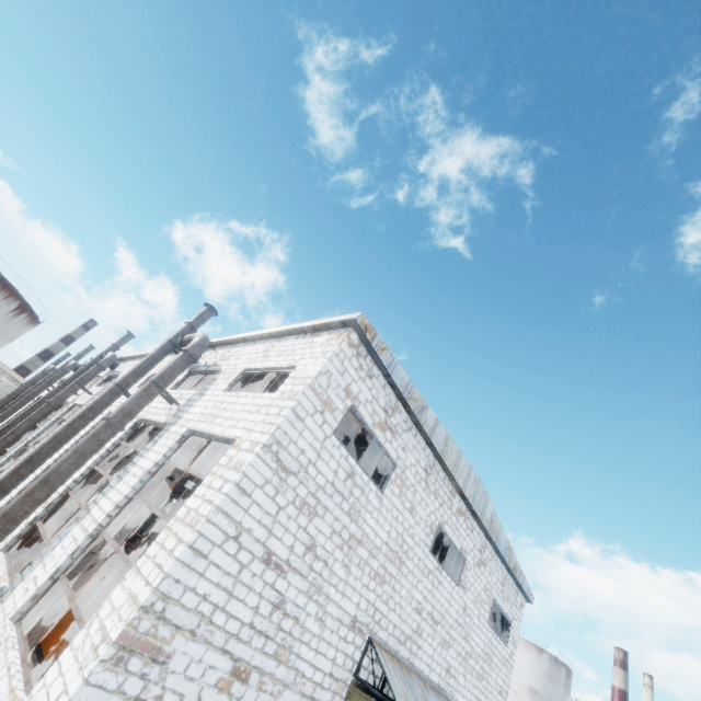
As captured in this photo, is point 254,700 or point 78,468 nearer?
point 254,700

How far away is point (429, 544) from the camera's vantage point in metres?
12.2

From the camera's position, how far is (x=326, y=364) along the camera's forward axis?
9.17 metres

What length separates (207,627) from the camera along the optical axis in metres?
6.57

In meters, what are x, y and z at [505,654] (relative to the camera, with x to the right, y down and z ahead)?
(7.14, 14.01, 16.16)

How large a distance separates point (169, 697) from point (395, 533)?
21.7 feet

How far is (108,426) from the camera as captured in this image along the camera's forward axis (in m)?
10.8

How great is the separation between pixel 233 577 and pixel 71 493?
26.8 ft

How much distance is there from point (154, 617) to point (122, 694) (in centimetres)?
105

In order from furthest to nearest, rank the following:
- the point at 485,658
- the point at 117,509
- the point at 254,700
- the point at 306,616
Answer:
the point at 485,658 > the point at 117,509 > the point at 306,616 > the point at 254,700

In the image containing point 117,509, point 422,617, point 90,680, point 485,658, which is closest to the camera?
point 90,680

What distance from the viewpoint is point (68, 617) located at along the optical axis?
10.8 metres

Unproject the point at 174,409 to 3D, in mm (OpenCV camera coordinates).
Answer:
(-6132, 2044, 12227)

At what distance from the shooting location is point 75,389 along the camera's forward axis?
21.0 metres

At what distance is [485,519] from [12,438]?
24432 mm

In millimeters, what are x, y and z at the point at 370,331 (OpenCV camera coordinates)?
(583, -552, 10086)

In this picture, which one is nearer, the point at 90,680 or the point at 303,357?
the point at 90,680

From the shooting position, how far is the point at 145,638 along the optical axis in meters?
5.82

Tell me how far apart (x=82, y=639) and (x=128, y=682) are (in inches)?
43.2

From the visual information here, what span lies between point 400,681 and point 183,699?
5.89 metres

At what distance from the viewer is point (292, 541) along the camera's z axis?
8070mm

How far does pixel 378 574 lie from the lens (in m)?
10.1

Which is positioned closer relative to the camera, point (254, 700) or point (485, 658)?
point (254, 700)
